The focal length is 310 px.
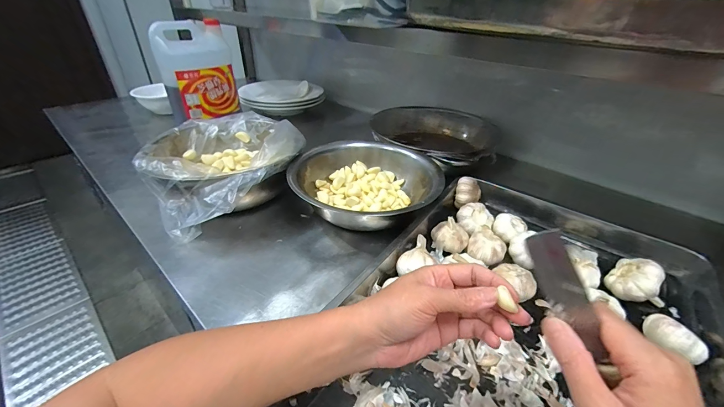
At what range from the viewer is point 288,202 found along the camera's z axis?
0.625 meters

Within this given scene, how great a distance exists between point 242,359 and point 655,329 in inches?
17.68

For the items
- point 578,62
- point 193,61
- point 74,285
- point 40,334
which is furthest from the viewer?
point 74,285

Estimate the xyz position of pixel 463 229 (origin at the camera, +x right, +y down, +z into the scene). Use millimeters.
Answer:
(166, 42, 504)

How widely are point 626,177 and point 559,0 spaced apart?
915mm

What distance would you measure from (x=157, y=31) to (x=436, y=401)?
0.970 meters

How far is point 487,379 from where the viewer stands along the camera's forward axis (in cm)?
34.2

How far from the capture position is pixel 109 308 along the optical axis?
4.826 feet

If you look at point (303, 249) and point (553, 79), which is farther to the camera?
point (553, 79)

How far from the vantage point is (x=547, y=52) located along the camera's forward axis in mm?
1080

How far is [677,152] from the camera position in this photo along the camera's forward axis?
0.908 metres

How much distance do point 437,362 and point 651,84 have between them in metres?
1.104

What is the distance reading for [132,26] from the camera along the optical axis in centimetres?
161.1

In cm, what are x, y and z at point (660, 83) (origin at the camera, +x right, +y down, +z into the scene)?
(87.9, -35.2, 90.5)

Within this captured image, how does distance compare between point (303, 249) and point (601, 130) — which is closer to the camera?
point (303, 249)

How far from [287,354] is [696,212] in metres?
1.201

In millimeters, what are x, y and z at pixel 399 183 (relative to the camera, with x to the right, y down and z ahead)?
(81, -42, 660)

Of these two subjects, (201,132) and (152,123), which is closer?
(201,132)

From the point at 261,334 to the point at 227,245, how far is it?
0.963ft

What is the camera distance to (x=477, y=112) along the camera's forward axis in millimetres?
1314

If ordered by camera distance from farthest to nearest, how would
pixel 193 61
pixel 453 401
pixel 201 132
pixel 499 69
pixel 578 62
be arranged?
pixel 499 69, pixel 578 62, pixel 193 61, pixel 201 132, pixel 453 401

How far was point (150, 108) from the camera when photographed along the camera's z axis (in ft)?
3.509

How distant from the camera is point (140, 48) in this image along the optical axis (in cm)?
162.3
